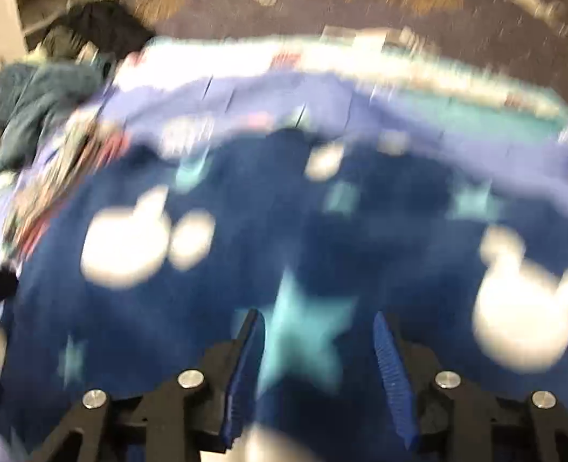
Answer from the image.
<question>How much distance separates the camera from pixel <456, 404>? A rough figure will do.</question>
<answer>Roughly 62 millimetres.</answer>
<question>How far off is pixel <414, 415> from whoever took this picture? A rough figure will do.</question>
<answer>Roughly 64 millimetres.</answer>
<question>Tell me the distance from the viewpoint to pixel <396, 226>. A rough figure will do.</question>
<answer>Roughly 184 millimetres.</answer>
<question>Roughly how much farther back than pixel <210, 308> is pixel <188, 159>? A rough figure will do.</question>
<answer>Roughly 130 millimetres.</answer>
